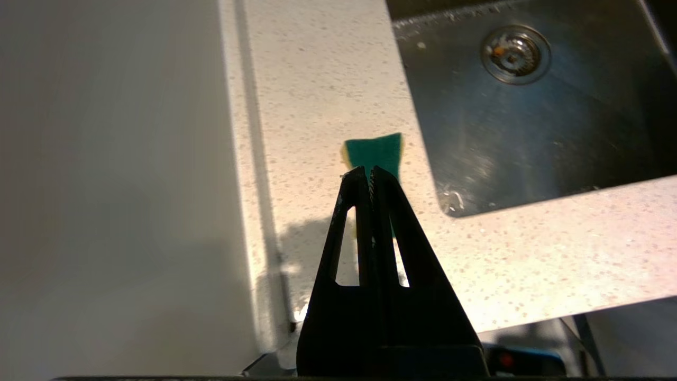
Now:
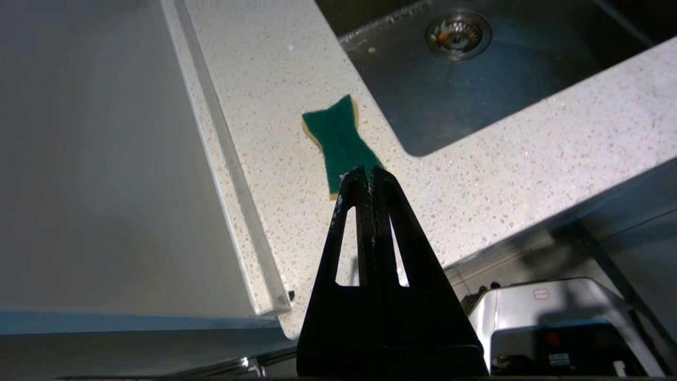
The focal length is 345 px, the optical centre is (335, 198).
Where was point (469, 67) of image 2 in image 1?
[518, 95]
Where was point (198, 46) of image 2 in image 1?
[244, 16]
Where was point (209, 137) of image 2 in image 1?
[242, 143]
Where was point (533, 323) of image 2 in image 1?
[493, 341]
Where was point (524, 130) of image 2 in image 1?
[566, 220]
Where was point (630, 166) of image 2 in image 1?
[657, 288]
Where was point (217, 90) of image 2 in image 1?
[256, 76]
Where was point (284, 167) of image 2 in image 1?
[312, 188]
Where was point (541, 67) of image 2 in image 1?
[588, 116]
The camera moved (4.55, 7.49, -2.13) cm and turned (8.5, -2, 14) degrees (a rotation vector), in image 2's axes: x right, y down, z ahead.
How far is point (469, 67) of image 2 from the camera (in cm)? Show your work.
In image 1: (518, 95)
Lens distortion: small
With the camera's turn undone = (518, 95) rotated by (-8.5, 2, -14) degrees = (502, 106)
Disparity in y = 106 - 67 = 39 px
Pixels from centre = 106 - 198 = -92 px
Depth = (focal length · move down - pixels from centre · move ahead) / disparity = (345 · 7.49 - (-92) · (-2.13)) / 39 = (2584.05 - 195.96) / 39 = 2388.09 / 39 = 61.2 cm
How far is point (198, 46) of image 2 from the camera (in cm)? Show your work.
In image 1: (244, 16)
Lens distortion: small
With the camera's turn undone = (244, 16) rotated by (-8.5, 2, -14) degrees = (229, 102)
Disparity in y = 102 - 46 = 56 px
Pixels from centre = 102 - 198 = -96 px
Depth = (focal length · move down - pixels from centre · move ahead) / disparity = (345 · 7.49 - (-96) · (-2.13)) / 56 = (2584.05 - 204.48) / 56 = 2379.57 / 56 = 42.5 cm
